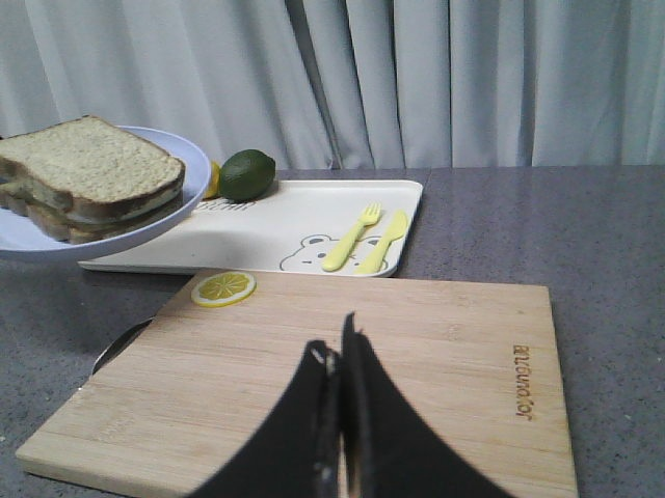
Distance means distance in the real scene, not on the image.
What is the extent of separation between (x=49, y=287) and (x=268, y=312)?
0.280 m

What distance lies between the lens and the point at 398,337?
1.269 feet

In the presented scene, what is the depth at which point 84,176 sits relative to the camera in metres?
0.412

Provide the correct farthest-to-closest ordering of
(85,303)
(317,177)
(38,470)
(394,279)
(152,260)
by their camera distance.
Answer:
(317,177)
(152,260)
(85,303)
(394,279)
(38,470)

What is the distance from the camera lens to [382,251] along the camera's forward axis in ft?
1.764

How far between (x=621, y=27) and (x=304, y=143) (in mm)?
463

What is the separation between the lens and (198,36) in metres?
0.797

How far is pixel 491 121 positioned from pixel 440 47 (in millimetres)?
132

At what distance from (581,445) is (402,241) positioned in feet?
0.928

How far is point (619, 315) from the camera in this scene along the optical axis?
411mm

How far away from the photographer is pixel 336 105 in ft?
2.568

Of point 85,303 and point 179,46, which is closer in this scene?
point 85,303

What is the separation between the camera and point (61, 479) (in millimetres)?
320

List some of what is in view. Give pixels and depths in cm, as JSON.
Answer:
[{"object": "wooden cutting board", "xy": [415, 364], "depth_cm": 35.6}, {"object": "sandwich", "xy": [87, 170], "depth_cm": 41.9}]

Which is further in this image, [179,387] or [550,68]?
[550,68]

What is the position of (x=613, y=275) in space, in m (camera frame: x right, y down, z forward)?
(0.255, 0.035, 0.464)

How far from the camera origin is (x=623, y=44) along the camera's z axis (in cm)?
65.0

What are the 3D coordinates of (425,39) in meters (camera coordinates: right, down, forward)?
(0.131, -0.269, 0.701)
